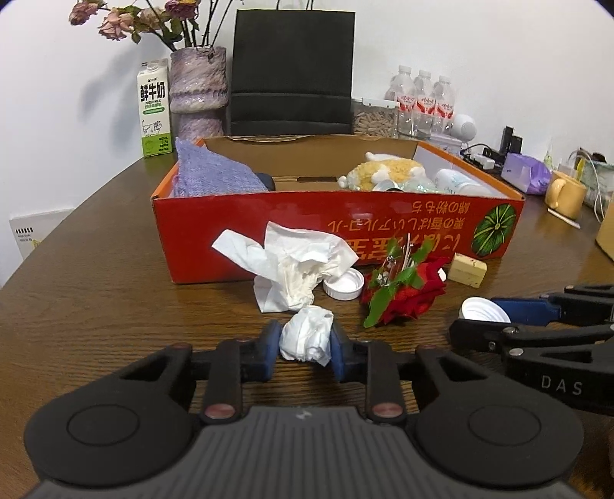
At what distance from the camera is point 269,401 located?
0.137m

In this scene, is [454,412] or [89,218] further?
[89,218]

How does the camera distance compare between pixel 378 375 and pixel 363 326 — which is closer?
pixel 378 375

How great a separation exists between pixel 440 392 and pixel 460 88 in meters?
0.873

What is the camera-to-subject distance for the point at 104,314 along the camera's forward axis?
0.176 meters

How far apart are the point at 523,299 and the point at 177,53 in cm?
68.5

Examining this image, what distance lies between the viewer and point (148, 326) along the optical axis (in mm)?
172

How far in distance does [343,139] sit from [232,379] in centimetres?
38.3

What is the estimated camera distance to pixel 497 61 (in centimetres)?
57.0

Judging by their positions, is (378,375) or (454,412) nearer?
(454,412)

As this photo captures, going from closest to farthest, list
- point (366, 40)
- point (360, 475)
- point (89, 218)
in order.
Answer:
point (360, 475) < point (89, 218) < point (366, 40)

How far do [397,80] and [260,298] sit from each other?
68.1 cm

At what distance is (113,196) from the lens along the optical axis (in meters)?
0.368

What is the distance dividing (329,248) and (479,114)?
2.702 ft

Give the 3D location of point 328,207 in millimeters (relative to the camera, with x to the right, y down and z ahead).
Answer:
(16, -33, 189)

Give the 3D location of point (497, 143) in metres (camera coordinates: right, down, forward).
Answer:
(0.628, -0.370, 0.729)

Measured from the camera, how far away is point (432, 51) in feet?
1.872

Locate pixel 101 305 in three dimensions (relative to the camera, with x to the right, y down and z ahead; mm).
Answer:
(-161, 39, 183)

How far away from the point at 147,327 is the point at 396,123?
637mm

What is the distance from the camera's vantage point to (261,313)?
0.191m

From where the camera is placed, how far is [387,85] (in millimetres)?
631

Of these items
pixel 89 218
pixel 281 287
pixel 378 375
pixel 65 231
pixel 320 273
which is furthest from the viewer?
pixel 89 218

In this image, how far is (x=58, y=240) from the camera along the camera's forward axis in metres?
0.260
